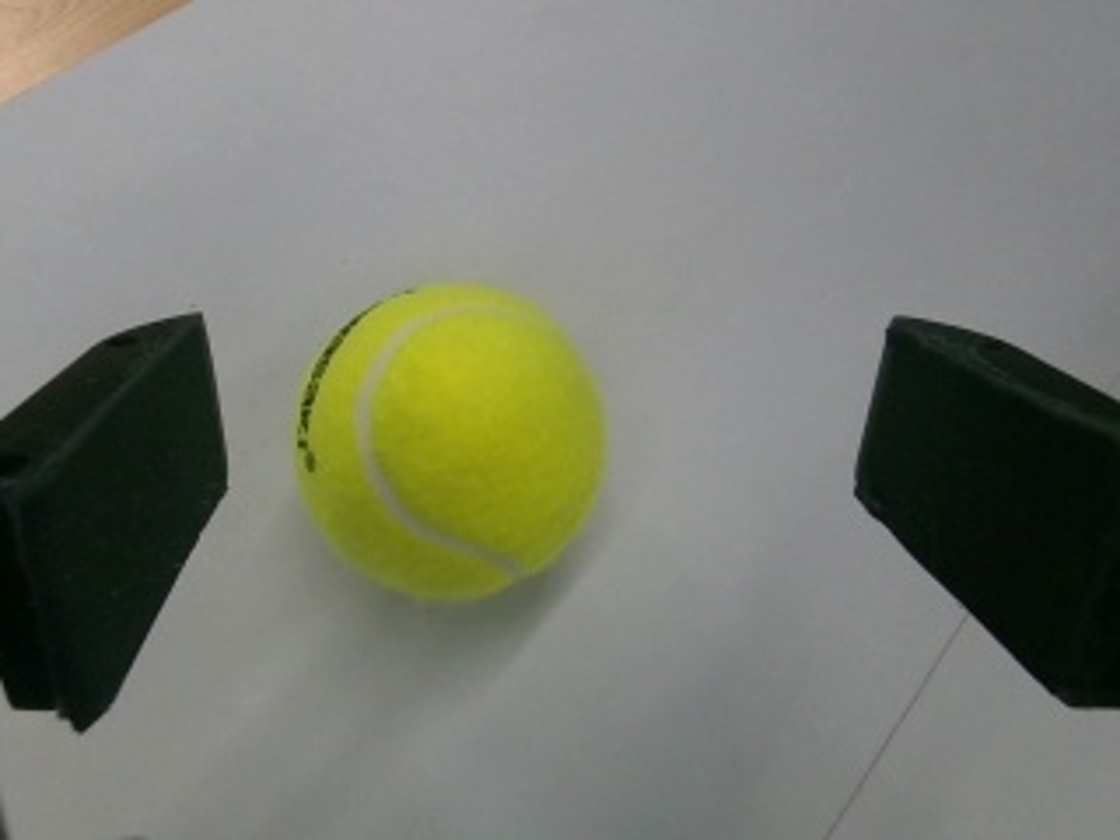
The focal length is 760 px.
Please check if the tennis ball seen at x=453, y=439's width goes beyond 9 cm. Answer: No.
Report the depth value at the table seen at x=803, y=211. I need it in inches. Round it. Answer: Around 10 in.
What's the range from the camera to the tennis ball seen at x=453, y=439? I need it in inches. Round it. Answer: Around 5 in.
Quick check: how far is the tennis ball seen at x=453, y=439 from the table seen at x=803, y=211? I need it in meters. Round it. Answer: Around 0.17 m.
